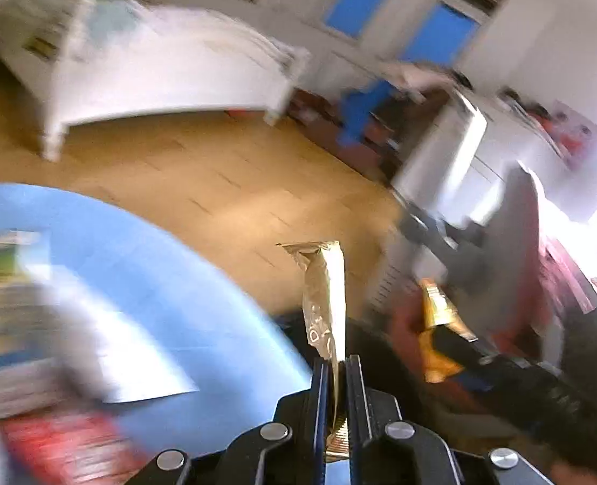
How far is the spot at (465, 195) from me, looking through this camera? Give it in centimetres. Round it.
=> That's 199 centimetres.
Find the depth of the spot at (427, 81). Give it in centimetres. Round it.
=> 226 centimetres from the camera.
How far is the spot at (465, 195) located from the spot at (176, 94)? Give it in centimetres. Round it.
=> That's roughly 188 centimetres.
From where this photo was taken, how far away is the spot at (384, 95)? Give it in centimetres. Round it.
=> It's about 235 centimetres away.
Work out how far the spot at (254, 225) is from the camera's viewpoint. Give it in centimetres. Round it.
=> 142 centimetres or so.
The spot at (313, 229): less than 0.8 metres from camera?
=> Nope.
